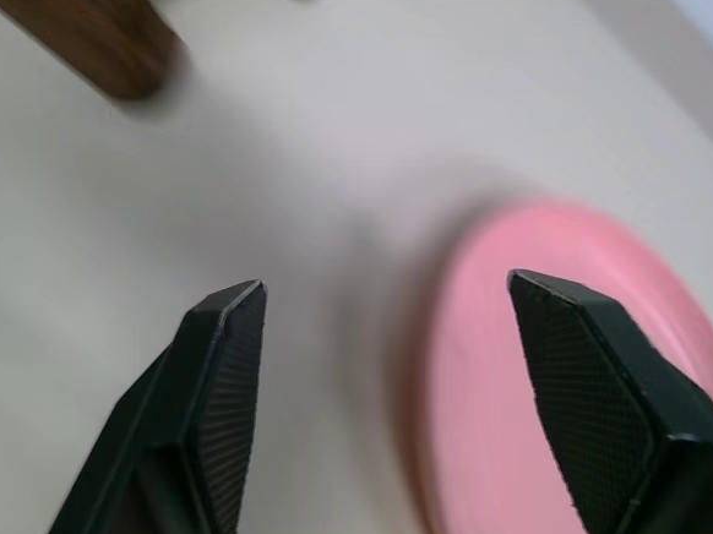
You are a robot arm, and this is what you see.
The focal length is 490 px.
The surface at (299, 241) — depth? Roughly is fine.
Roughly 16 cm.

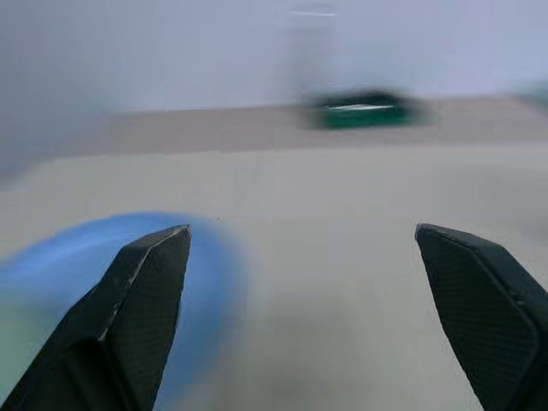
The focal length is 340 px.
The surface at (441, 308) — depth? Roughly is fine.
Roughly 9 cm.

